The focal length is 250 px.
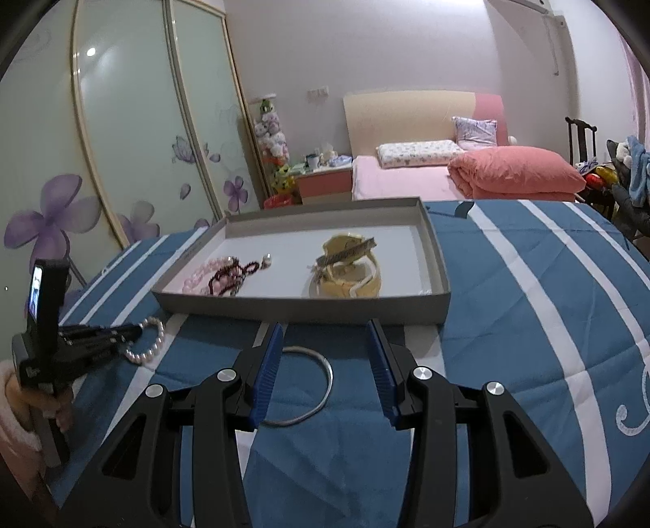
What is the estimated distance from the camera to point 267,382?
0.082 metres

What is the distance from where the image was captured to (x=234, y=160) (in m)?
1.790

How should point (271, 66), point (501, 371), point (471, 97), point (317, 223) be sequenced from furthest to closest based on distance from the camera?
point (271, 66)
point (471, 97)
point (317, 223)
point (501, 371)

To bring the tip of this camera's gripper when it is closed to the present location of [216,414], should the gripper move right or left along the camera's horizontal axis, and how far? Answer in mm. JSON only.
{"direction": "left", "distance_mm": 31}

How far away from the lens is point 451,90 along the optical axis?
1.565 meters

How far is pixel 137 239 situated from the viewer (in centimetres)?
92.7

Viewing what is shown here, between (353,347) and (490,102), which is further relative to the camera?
(490,102)

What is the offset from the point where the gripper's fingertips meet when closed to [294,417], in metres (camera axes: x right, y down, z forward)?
(-0.022, 0.068, 0.018)

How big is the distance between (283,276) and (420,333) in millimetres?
166

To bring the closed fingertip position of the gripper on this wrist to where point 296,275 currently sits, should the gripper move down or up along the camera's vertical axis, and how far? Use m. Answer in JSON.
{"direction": "up", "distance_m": 0.022}

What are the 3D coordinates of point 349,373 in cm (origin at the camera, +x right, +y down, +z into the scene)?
(1.8, 8.1, 17.1)

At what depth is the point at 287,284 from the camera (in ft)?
0.900

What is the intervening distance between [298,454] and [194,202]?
1550 millimetres

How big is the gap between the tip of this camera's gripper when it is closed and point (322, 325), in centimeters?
8.7

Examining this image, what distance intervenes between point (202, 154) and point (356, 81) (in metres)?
1.373

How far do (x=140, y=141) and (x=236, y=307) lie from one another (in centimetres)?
126.3

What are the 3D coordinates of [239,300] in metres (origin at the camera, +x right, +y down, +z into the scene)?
(-0.077, 0.033, 0.217)

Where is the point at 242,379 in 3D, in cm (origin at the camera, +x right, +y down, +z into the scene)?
(-2.8, 3.9, 7.5)

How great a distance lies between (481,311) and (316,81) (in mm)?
2231

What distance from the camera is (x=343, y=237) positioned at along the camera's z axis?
259mm

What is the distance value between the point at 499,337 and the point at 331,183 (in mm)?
1873

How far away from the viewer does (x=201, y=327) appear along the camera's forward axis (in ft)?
0.782

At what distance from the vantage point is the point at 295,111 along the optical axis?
6.232 ft

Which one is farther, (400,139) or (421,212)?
(400,139)

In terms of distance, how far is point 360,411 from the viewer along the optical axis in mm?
144

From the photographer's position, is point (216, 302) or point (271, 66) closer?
point (216, 302)

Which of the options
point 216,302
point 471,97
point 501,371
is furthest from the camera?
point 471,97
